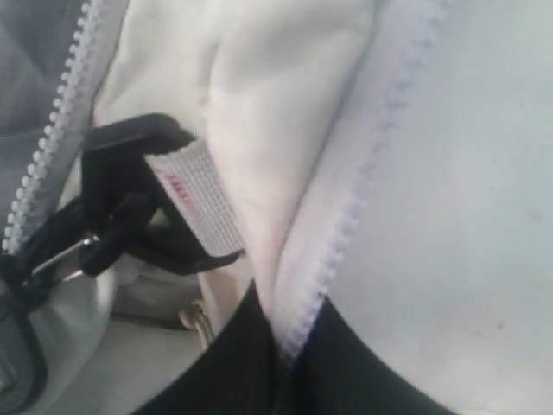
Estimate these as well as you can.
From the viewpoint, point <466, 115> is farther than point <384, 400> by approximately one hundred thirteen millimetres.
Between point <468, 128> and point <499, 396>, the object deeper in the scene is point <499, 396>.
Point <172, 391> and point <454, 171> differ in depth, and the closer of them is point <172, 391>.
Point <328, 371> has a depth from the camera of seventy-two millimetres.
